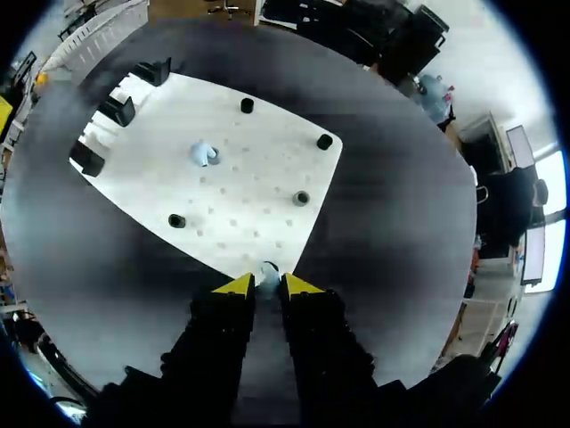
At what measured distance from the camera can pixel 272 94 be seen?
0.590 feet

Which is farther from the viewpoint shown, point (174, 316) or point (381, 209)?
point (381, 209)

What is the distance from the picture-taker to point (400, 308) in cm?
16.4

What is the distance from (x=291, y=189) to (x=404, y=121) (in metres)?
0.221

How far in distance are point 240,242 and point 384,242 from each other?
0.145m

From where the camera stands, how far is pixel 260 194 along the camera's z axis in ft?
0.504

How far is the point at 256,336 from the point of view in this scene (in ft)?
0.455

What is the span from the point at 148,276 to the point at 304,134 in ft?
0.641

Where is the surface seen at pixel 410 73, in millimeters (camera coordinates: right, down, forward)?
(1282, -1269, 1078)

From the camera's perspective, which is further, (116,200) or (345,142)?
(345,142)

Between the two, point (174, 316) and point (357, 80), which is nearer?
point (174, 316)

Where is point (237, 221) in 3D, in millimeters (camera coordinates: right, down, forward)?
(-29, 11, 147)

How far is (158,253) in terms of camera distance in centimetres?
13.7

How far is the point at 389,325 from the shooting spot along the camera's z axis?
0.159 m

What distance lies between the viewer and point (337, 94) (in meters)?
0.196

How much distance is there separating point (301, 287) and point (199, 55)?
0.949 feet

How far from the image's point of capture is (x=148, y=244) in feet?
0.448
